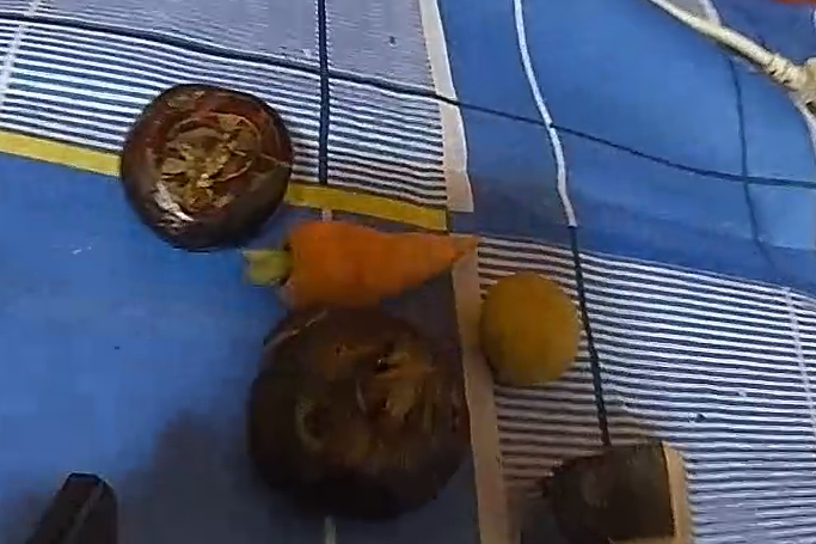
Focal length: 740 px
how wide the large dark round fruit at column 355, row 425 is, in millimetres? No need to be exact. 46 mm
how far is it the large dark round fruit at column 355, row 425 to the yellowish fruit at column 527, row 332
I need it in millimetres. No need to be exact. 57 mm
